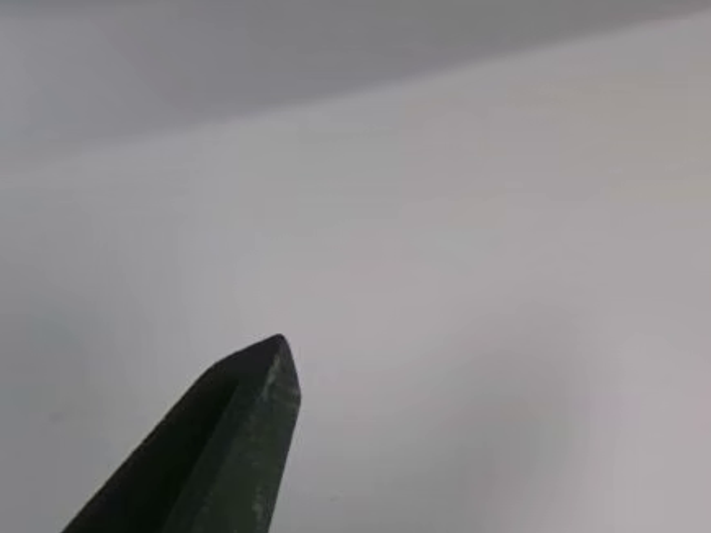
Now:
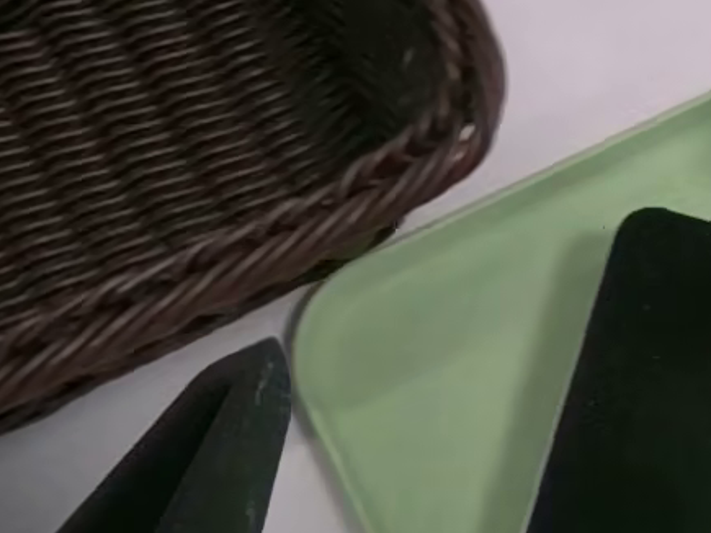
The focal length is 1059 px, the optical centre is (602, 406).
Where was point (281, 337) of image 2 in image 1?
out of view
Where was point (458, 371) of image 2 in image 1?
out of view
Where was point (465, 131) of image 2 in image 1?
out of view
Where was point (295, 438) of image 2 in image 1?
out of view
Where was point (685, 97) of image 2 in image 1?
out of view
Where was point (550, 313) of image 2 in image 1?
out of view
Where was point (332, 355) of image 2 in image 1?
out of view
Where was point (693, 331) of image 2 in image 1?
out of view
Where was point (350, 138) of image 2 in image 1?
out of view
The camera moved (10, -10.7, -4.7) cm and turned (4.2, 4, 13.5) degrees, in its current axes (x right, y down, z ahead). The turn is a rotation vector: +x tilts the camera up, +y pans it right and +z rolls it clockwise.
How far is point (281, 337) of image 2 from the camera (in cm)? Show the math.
Match in image 1: out of view, so can't triangulate
Depth ≈ 34.8 cm
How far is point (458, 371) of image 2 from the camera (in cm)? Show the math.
Match in image 1: out of view, so can't triangulate
Depth ≈ 34.4 cm
